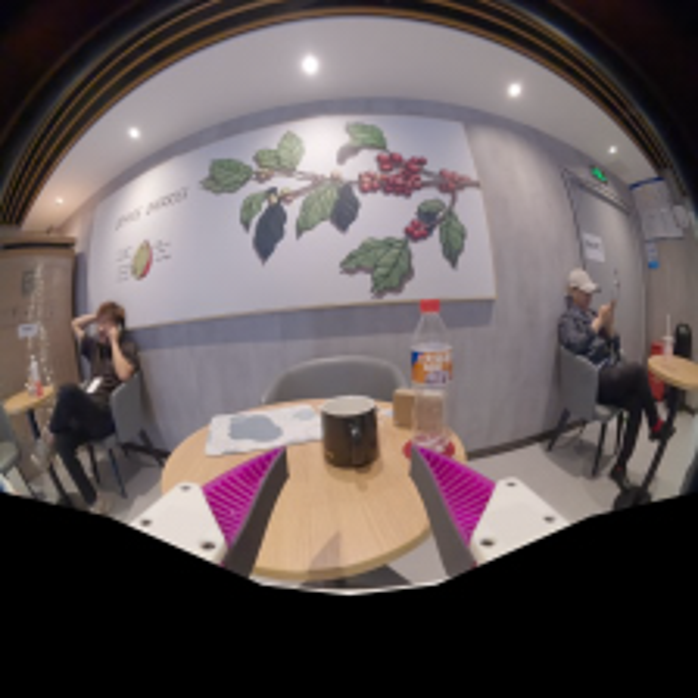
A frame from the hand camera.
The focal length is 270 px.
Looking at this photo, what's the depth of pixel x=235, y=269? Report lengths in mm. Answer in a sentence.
The estimated depth of pixel x=235, y=269 from the camera is 1383 mm.
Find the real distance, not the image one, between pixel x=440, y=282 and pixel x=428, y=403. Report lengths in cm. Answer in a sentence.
The distance from pixel x=440, y=282 to pixel x=428, y=403 is 114.4 cm.
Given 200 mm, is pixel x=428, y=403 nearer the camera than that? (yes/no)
No
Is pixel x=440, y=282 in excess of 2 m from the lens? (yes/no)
No
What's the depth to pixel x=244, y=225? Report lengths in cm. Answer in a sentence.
The camera is separated from pixel x=244, y=225 by 134.0 cm.
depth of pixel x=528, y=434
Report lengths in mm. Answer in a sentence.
The range from the camera to pixel x=528, y=434 is 1599 mm.
